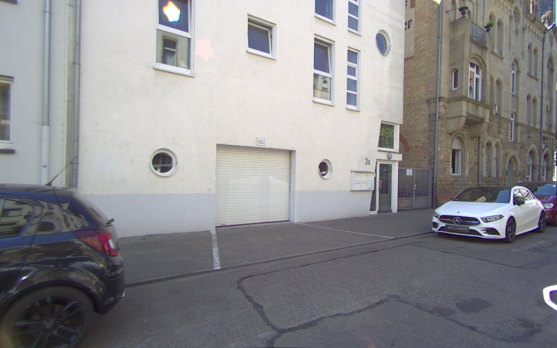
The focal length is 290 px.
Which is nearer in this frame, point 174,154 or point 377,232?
point 174,154

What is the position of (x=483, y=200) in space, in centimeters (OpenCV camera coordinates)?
(563, 64, 791)

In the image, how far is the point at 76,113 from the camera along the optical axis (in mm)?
6118

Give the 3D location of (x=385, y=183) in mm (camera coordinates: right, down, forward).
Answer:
(4692, 305, 12710)

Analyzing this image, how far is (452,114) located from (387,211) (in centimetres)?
640

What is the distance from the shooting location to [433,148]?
14.3 metres

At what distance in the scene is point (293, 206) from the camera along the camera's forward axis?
9386mm

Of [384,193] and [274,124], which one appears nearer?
[274,124]

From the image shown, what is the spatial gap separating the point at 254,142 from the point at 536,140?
25366mm

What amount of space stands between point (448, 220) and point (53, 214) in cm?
831

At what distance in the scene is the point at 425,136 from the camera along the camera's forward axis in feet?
48.5

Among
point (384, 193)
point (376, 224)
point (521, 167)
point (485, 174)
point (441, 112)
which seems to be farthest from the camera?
point (521, 167)

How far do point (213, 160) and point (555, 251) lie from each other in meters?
8.01

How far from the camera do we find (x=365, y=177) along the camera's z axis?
36.6 feet

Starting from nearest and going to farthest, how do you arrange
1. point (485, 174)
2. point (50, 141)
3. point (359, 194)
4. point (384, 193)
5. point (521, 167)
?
point (50, 141) < point (359, 194) < point (384, 193) < point (485, 174) < point (521, 167)

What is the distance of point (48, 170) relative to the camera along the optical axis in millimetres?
5867

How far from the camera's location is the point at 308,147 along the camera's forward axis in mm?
9629

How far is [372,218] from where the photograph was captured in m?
10.2

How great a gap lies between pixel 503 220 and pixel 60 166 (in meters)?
10.4

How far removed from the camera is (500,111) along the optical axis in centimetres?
1869

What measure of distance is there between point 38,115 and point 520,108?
26.9 m

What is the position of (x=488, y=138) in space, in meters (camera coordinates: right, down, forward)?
(12.95, -2.24, 17.74)

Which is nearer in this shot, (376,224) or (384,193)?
(376,224)
